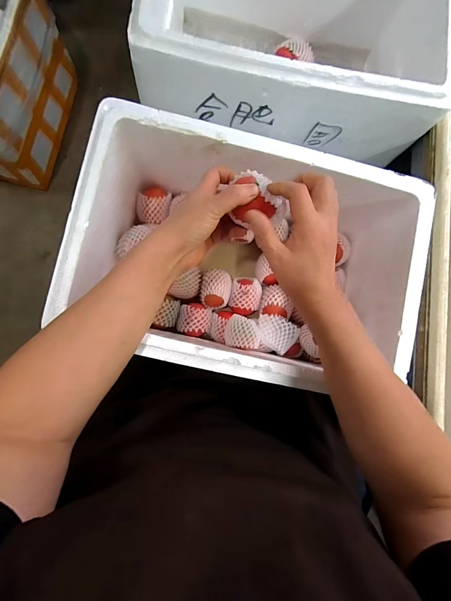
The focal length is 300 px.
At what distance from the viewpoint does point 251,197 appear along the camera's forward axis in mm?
329

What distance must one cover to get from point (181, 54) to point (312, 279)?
33.9 centimetres

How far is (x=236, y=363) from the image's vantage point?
0.36m

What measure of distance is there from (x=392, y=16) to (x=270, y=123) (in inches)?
13.38

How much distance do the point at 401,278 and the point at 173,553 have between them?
379 millimetres

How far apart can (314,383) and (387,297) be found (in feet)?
0.53

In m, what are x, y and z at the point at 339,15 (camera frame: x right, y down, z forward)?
(0.218, -0.544, 0.581)

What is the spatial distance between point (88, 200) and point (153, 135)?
0.12m

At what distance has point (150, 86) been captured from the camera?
1.461ft

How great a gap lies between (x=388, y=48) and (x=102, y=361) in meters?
0.74

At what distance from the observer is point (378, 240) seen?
47.9 cm

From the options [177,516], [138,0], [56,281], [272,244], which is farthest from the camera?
[138,0]

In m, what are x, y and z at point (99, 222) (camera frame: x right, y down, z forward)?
(-0.159, -0.099, 0.384)

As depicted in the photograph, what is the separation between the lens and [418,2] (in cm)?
48.5

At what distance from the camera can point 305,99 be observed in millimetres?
428

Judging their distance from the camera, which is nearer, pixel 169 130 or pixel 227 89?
pixel 169 130

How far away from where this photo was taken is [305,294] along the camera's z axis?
1.058 ft

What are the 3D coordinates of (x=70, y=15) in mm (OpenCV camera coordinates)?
(-658, -1214, 1290)

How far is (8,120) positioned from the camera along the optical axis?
884mm

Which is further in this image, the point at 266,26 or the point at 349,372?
the point at 266,26

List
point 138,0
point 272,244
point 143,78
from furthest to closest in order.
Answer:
point 143,78 > point 138,0 > point 272,244

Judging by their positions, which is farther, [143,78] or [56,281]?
[143,78]

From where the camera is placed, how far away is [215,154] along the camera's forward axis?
40.0 centimetres
